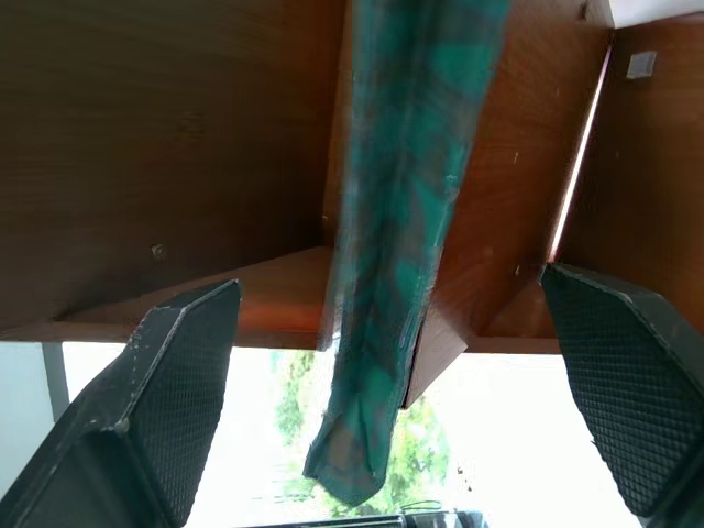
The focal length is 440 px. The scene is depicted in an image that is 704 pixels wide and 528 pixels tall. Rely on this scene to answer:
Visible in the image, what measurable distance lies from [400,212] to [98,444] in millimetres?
68

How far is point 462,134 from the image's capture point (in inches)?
3.38

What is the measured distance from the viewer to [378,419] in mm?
111

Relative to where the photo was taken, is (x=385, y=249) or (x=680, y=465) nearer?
(x=680, y=465)

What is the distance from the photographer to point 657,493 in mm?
69

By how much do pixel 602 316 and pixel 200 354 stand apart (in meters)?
0.076

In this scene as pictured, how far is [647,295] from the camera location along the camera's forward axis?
0.248 feet

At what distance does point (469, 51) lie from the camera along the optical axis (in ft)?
0.265

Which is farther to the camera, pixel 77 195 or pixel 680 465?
pixel 77 195

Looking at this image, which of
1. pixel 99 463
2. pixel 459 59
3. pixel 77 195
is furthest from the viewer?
pixel 77 195

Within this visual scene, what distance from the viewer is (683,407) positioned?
0.207 feet

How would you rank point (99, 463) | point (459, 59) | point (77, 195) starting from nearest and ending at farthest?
point (99, 463) → point (459, 59) → point (77, 195)

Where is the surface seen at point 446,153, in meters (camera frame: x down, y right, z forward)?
(-0.023, 0.019, 0.087)

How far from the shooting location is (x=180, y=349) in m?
0.073

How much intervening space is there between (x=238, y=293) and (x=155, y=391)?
0.132 ft

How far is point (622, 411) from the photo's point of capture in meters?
0.076

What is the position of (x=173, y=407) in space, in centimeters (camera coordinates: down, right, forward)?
(2.3, -2.9, 7.0)

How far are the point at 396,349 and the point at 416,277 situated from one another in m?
0.019

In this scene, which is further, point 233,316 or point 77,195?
point 77,195

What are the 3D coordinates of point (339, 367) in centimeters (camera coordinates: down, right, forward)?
(2.5, -0.3, 10.7)

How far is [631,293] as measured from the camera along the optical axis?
7.6 cm

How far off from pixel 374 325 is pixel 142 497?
59 millimetres
